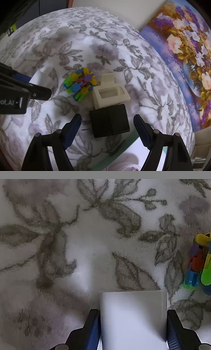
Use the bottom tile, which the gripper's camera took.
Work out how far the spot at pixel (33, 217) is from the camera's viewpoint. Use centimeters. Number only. 12
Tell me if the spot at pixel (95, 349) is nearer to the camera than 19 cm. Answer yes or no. Yes
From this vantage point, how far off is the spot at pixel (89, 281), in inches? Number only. 5
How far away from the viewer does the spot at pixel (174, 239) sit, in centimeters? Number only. 14
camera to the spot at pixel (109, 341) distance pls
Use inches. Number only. 4
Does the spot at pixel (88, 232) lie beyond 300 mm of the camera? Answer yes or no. No
